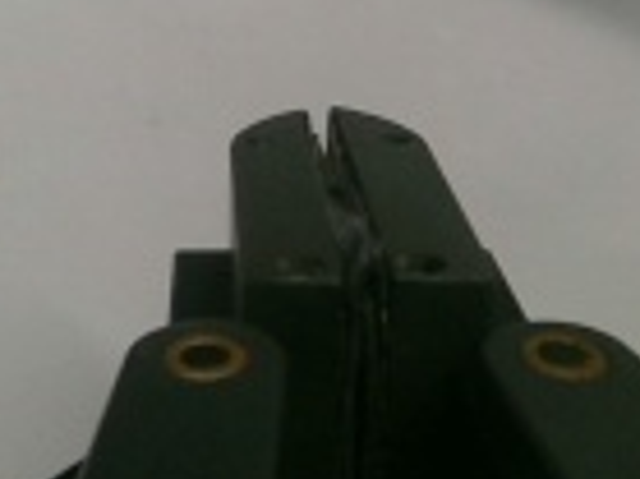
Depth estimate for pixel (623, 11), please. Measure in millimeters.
197 millimeters
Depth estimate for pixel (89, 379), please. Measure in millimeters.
162 millimeters
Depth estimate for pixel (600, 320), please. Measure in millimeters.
170 millimeters
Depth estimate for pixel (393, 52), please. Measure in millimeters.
191 millimeters
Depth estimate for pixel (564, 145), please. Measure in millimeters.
184 millimeters
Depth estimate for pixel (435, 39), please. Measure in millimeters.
193 millimeters
